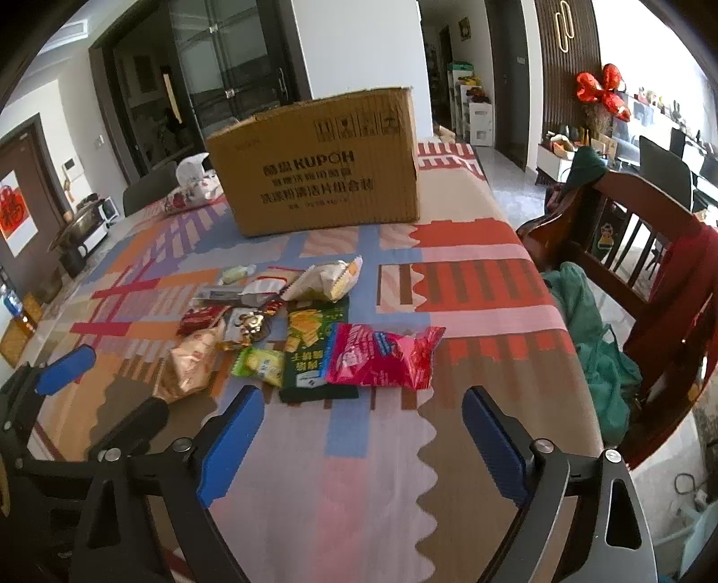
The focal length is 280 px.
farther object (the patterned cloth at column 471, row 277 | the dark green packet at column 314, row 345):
The patterned cloth.
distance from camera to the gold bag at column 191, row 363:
17.0 centimeters.
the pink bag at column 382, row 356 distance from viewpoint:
16.2 centimeters.
